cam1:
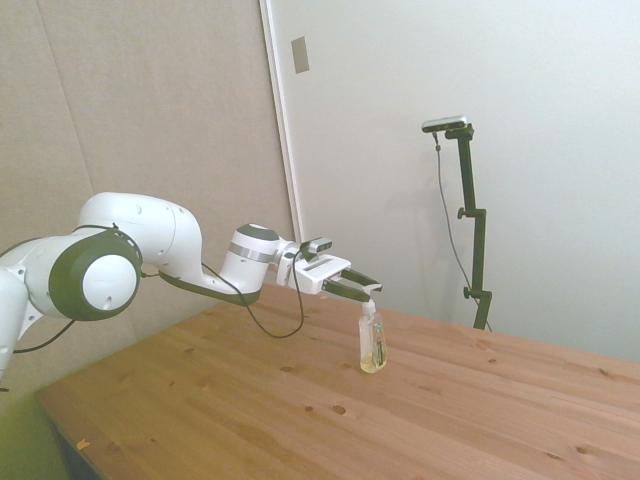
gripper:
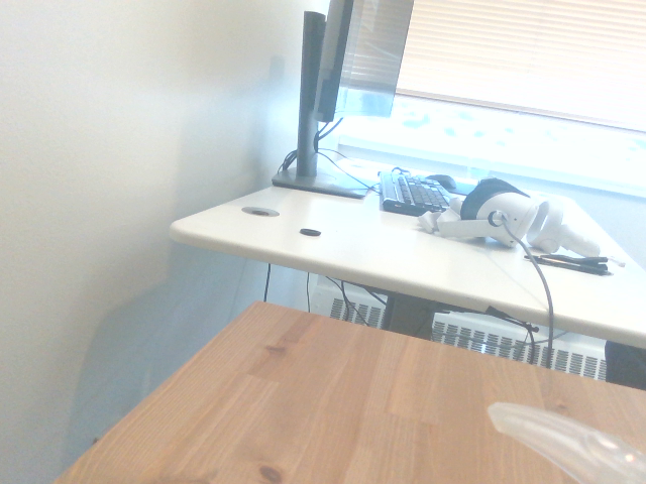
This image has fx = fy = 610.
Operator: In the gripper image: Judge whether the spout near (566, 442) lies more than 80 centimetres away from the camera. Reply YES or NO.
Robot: NO
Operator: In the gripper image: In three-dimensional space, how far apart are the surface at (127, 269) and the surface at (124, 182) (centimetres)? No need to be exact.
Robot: 15 centimetres
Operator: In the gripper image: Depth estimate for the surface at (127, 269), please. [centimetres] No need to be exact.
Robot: 101 centimetres
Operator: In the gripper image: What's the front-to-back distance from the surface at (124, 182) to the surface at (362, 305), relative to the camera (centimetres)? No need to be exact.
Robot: 149 centimetres
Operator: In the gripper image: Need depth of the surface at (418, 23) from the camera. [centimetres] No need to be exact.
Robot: 212 centimetres
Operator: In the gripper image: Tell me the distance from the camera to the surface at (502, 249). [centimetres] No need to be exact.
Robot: 111 centimetres
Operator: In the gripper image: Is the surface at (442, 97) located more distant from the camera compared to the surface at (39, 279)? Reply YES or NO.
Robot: YES
